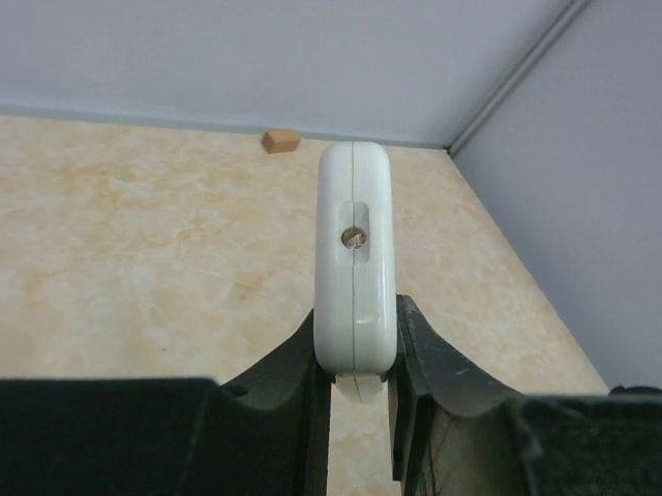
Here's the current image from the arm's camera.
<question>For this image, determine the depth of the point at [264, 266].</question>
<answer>Its depth is about 54.0 centimetres.</answer>
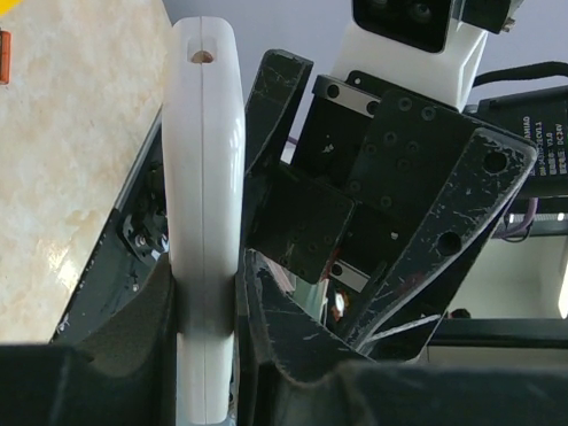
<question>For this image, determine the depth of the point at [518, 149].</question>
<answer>Its depth is about 18.7 centimetres.</answer>
